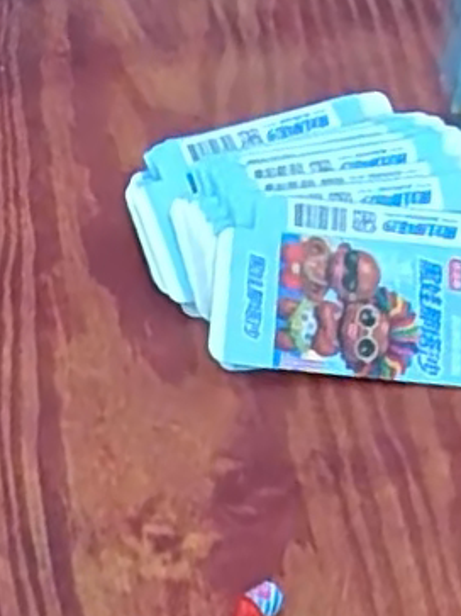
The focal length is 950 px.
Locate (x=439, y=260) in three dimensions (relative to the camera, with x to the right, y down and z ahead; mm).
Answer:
(97, -23, 454)

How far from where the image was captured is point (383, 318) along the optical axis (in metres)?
0.444

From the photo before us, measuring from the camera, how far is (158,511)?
1.305 ft

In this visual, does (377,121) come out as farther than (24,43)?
No

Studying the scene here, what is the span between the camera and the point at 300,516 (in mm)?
401

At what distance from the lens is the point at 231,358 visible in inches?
17.10

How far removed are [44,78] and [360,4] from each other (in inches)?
8.72

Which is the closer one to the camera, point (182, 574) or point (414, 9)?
point (182, 574)

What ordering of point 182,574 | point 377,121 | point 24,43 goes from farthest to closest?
point 24,43 > point 377,121 > point 182,574

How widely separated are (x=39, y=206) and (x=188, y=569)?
22.1cm

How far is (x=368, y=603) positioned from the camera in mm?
379

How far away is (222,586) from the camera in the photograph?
0.380 m

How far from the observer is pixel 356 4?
2.119 ft

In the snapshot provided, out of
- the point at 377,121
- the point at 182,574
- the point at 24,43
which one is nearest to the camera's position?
the point at 182,574

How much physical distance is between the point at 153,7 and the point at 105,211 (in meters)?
0.197

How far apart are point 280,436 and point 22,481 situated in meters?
0.115

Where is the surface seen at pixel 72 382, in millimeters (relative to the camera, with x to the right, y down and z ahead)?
(-74, 35, 436)

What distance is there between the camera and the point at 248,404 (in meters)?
0.437

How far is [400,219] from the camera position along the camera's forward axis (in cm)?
46.1

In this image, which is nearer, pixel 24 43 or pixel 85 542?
pixel 85 542

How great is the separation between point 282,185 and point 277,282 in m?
0.052

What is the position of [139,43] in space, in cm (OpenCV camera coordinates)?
(-5.9, -17.1, 60.3)

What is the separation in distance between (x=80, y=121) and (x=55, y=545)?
264 mm
